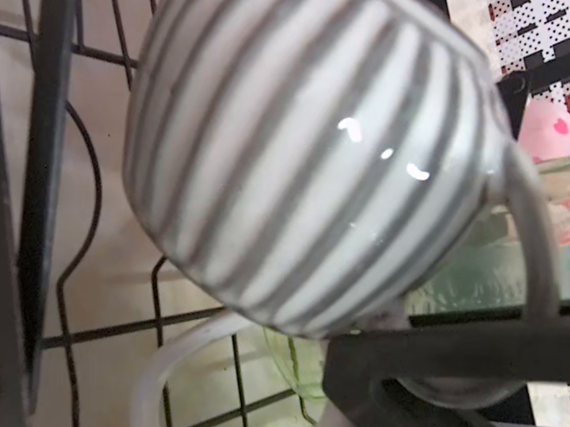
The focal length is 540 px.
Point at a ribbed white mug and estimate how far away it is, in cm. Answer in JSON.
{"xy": [324, 149], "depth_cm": 10.6}
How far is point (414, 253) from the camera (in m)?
0.118
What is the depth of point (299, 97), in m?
0.105
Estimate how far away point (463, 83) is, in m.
0.112
